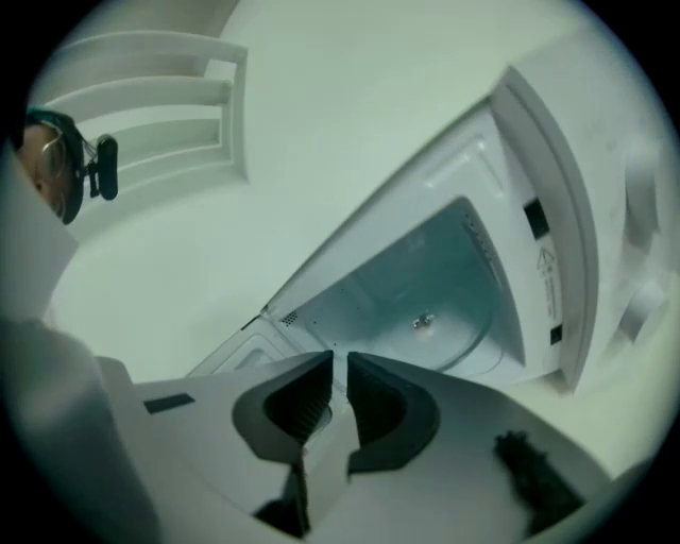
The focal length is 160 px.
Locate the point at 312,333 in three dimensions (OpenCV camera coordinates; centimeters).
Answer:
(-5.0, 11.5, 29.3)

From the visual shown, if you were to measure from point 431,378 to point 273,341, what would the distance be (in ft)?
0.800

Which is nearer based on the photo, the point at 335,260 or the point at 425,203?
the point at 425,203

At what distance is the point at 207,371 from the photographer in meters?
0.160

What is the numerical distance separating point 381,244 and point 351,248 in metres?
0.024

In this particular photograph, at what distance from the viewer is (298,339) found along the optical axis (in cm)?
26.5

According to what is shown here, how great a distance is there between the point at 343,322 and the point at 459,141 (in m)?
0.362

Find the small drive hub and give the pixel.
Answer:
(423,321)

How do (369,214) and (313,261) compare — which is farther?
(313,261)

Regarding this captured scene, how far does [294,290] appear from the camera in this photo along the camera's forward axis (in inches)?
7.37

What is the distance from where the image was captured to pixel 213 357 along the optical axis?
0.173 meters

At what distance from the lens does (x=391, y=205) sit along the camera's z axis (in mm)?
91

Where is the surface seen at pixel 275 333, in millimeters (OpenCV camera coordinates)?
(-107, 102, 251)

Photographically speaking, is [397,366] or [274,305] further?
[274,305]

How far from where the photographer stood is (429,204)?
0.080 m

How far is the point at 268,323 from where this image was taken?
0.251 meters

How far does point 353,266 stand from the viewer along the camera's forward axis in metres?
0.129

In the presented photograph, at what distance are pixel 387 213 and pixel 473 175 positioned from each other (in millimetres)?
53
